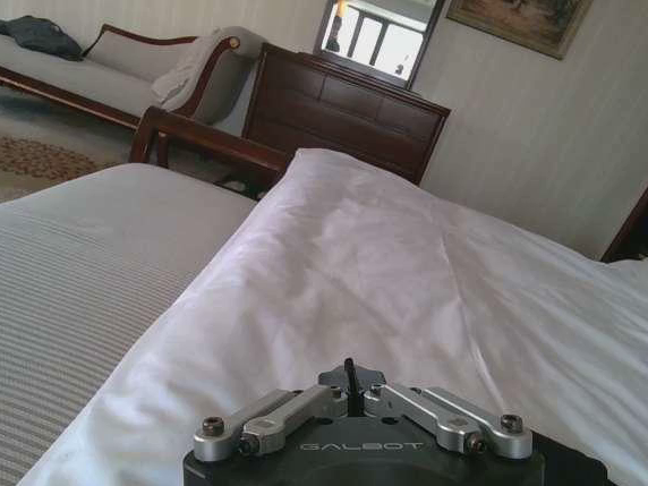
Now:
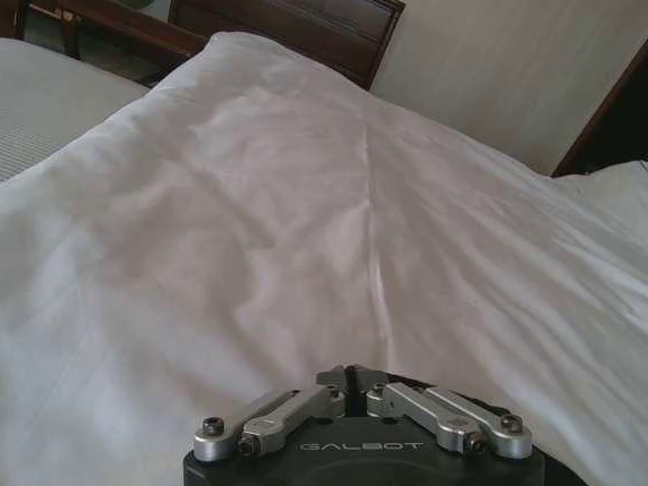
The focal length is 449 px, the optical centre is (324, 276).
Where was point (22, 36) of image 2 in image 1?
[147, 160]
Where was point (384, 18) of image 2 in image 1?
[432, 123]
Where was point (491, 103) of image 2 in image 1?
[535, 191]
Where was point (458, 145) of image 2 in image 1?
[516, 240]
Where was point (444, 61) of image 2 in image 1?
[488, 155]
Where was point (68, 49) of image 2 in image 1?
[160, 159]
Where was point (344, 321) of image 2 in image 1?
[466, 391]
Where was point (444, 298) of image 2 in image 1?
[532, 375]
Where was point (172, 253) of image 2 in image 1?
[340, 340]
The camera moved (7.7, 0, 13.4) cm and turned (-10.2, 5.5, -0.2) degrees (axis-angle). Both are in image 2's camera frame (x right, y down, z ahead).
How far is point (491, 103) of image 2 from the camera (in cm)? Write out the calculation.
Same point in image 1: (535, 191)
Lens distortion: small
Without the rotation = (535, 191) rotated by (10.2, -5.5, 0.2) degrees = (494, 110)
Parallax in y = 110 - 103 = 7 px, too small to triangulate
Depth by eye ≈ 304.7 cm
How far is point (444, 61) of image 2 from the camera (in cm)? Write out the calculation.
Same point in image 1: (488, 155)
Lens distortion: small
Without the rotation = (488, 155) rotated by (10.2, -5.5, 0.2) degrees = (450, 70)
Parallax in y = 70 - 61 = 9 px, too small to triangulate
Depth by eye ≈ 291.4 cm
